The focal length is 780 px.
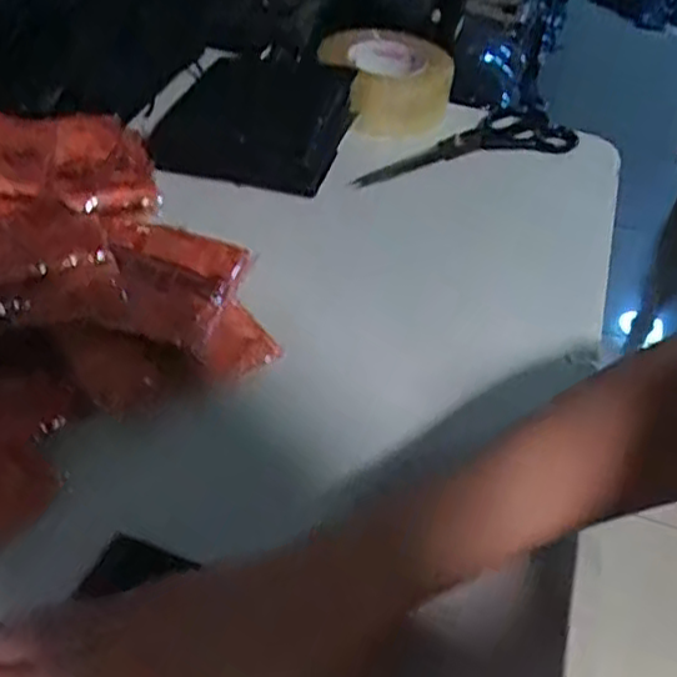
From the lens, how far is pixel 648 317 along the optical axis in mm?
2144

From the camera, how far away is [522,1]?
1282mm

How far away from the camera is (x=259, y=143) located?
0.64 m

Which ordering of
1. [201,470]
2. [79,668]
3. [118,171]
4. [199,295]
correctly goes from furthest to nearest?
[118,171], [199,295], [201,470], [79,668]

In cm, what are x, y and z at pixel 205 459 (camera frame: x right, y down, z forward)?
(-7.4, 6.7, 43.4)

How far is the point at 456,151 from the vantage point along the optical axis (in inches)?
28.04

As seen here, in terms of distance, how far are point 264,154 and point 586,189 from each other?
0.34 meters

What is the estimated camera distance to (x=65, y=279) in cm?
47.9

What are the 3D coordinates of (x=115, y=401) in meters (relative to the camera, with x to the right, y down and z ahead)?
(-0.127, 0.036, 0.448)

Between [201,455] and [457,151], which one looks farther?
[457,151]

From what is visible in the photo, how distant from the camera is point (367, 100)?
0.77m

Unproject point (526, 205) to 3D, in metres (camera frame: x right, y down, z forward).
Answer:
(0.187, -0.132, 0.777)

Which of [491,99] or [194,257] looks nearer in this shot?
[194,257]

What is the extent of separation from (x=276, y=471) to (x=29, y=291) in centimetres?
18.3

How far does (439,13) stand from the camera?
77.0 cm

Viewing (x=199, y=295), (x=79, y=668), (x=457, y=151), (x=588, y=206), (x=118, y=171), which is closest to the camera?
(x=79, y=668)

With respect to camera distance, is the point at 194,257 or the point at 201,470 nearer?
the point at 201,470

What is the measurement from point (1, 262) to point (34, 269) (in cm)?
1.8

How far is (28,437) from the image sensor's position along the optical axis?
0.43 metres

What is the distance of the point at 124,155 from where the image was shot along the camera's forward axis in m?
0.60

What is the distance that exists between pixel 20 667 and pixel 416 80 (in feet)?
1.98

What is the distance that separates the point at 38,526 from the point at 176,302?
0.16 m

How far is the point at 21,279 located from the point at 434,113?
439mm
